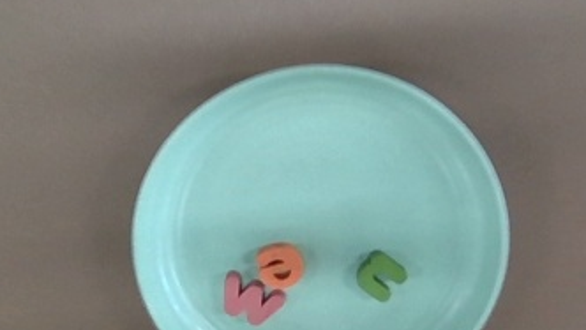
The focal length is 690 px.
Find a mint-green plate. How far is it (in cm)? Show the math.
Pixel: (336, 159)
Opposite edges: (133, 239), (507, 239)
Apparent size = 507 − 133 = 374 px
Real size ≈ 19.8 cm
Depth = focal length × real size ÷ apparent size = 690 × 19.8 ÷ 374 = 36.5 cm
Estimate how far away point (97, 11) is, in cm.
34.2
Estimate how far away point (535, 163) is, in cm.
37.9
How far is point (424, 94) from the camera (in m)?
0.337
